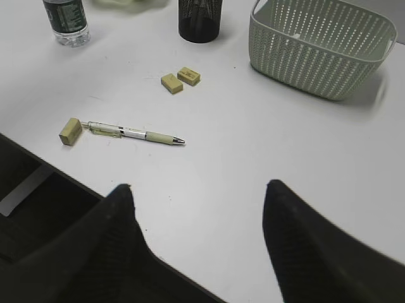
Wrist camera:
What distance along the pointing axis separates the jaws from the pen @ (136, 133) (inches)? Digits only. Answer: 11.7
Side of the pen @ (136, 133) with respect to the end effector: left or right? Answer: left
